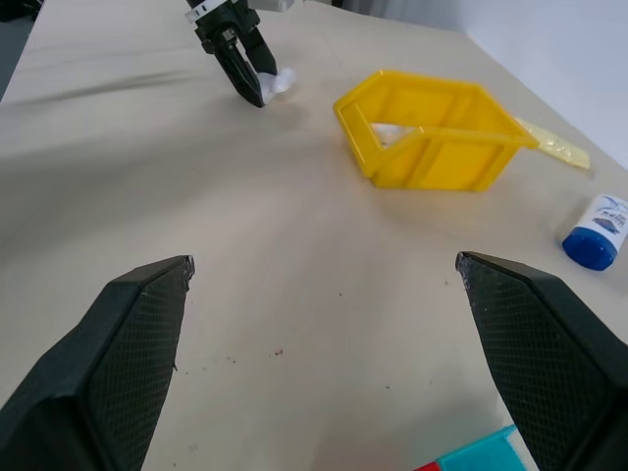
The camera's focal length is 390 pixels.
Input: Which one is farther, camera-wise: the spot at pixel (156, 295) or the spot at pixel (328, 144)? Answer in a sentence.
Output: The spot at pixel (328, 144) is the more distant one.
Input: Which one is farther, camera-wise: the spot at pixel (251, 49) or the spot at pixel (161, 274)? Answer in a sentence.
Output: The spot at pixel (251, 49) is the more distant one.
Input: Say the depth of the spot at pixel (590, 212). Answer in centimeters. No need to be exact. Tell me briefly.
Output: About 45 cm.
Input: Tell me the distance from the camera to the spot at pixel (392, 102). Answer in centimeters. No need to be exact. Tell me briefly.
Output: Approximately 45 cm.
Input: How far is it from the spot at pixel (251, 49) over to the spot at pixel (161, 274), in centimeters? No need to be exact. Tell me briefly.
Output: Somewhere around 42 cm.
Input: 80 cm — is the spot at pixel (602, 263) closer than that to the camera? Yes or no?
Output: Yes
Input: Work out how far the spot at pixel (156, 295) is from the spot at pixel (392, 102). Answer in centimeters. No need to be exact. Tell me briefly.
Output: Approximately 43 cm.
